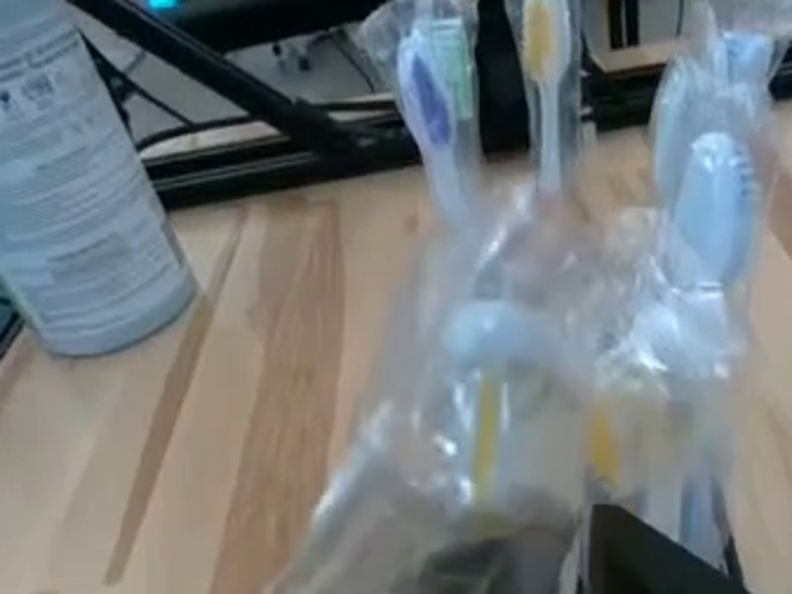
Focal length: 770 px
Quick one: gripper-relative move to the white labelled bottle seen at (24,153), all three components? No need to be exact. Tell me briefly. 251 mm left, 40 mm up and 323 mm forward, gripper frame.
